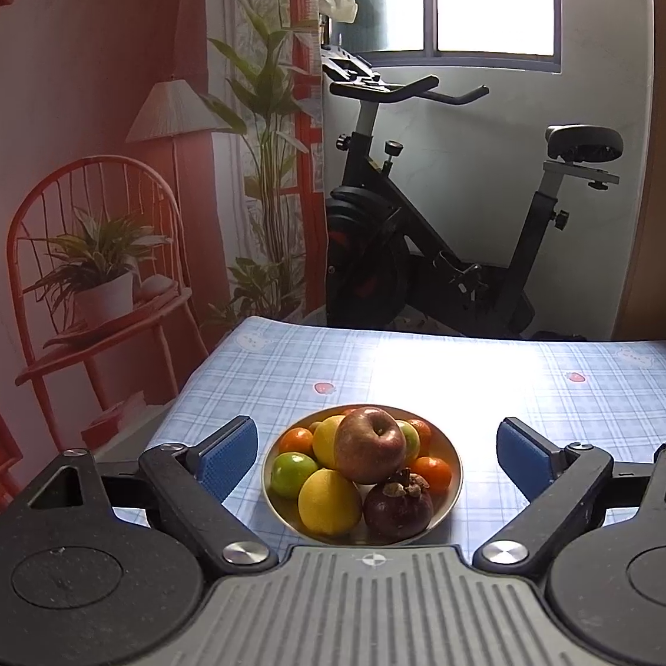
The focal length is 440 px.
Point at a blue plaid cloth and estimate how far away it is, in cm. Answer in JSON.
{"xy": [620, 397], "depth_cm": 52.8}
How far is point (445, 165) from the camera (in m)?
1.436
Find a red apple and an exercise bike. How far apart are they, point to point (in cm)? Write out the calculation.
Red apple: at (369, 439), depth ≈ 34.6 cm
Exercise bike: at (375, 274), depth ≈ 140.8 cm
Gap in the image plane ≈ 24.2 cm
Depth gap = 140.8 − 34.6 = 106.2 cm
Total distance = √(gap in the image plane² + depth gap²) = √(24.2² + 106.2²) = 108.9 cm
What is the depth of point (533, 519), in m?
0.069
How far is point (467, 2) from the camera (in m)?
1.275
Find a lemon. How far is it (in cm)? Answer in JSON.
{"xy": [330, 500], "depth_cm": 33.9}
